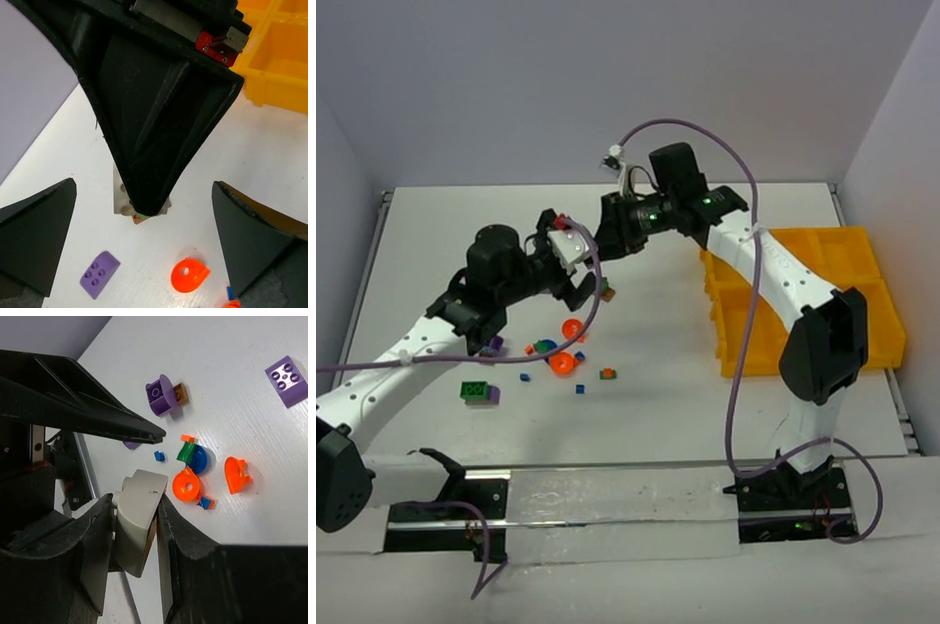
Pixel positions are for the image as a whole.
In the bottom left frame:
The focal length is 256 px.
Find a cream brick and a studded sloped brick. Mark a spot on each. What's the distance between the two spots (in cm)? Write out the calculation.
Cream brick: at (139, 520), depth ≈ 11.6 cm
Studded sloped brick: at (288, 381), depth ≈ 31.4 cm
Difference in the image plane ≈ 22.5 cm
Depth difference = 31.4 - 11.6 = 19.8 cm
Straight-line distance = sqrt(difference in the image plane^2 + depth difference^2) = sqrt(22.5^2 + 19.8^2) = 30.0 cm
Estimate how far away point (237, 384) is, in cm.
37.5
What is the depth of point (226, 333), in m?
0.395
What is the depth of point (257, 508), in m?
0.340
